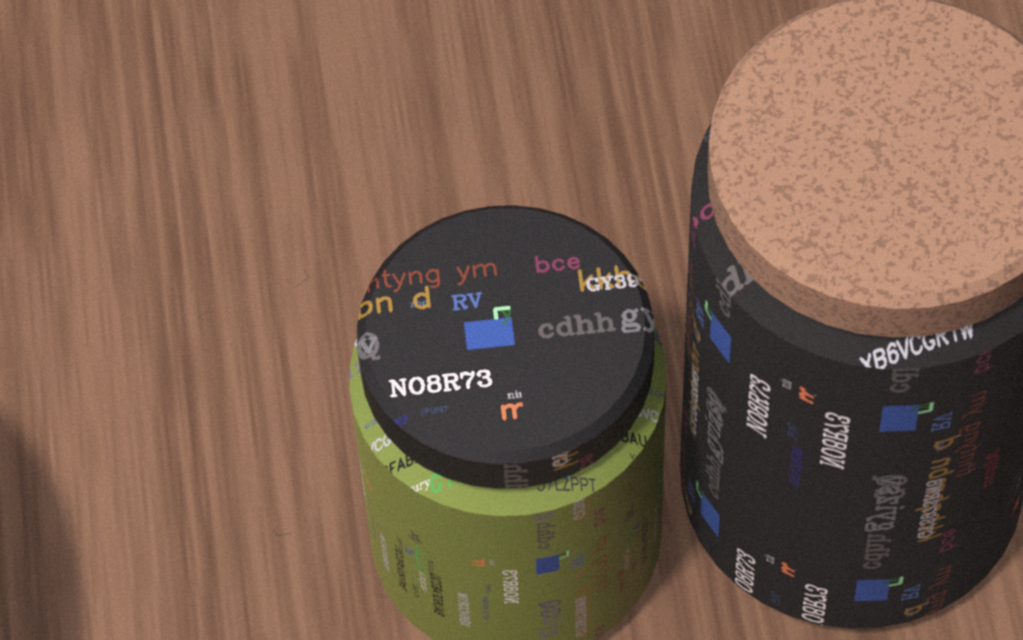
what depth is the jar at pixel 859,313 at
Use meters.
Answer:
~0.646 m
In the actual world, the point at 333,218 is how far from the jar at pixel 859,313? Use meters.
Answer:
~0.212 m
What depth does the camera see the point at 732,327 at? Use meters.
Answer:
~0.674 m
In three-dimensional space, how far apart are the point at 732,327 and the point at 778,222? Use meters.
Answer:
~0.032 m
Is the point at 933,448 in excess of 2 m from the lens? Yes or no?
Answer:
No
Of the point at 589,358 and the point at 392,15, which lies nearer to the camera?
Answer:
The point at 589,358
